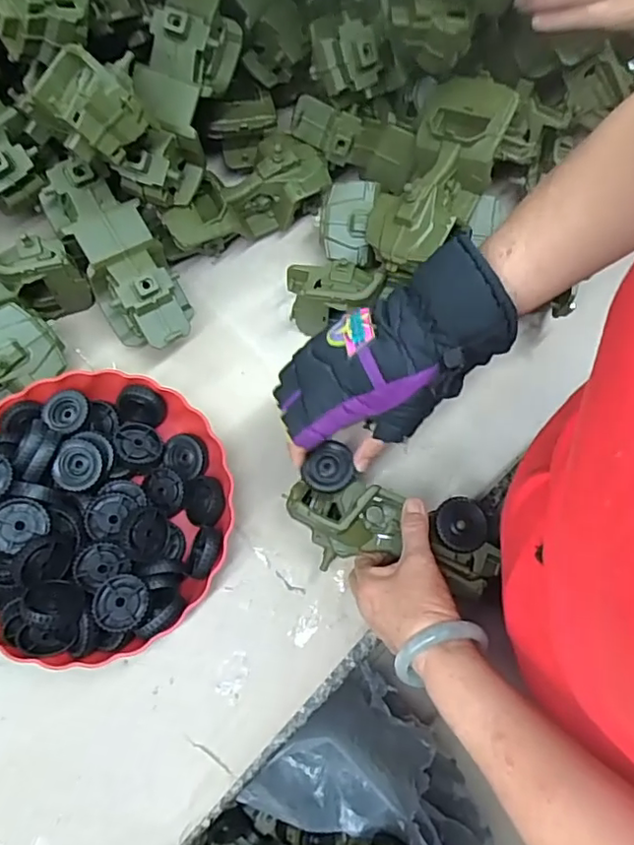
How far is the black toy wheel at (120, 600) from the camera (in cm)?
46.0
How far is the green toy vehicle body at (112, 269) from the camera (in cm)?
53.9
